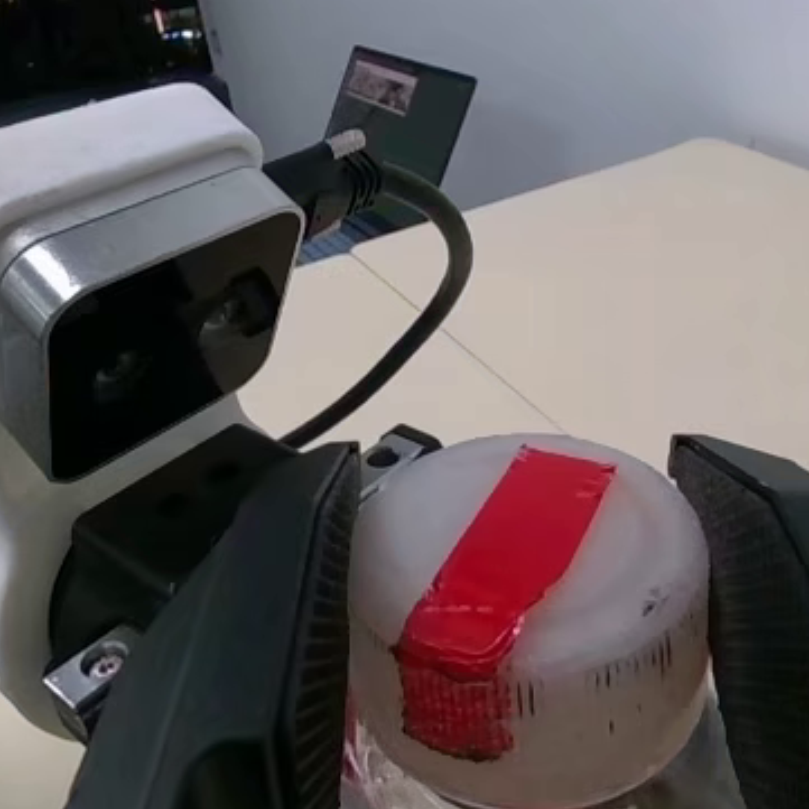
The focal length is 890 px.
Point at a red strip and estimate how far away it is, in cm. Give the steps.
Location: (516, 552)
Opposite edges: (434, 747), (544, 453)
Apparent size = sqrt((544 - 434)^2 + (747 - 453)^2) = 314 px
Real size ≈ 3.3 cm
Distance from the camera = focal length * real size / apparent size = 890 * 3.3 / 314 = 9.4 cm
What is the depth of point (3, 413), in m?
0.122
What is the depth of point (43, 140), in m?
0.113
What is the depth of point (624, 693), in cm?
8.0
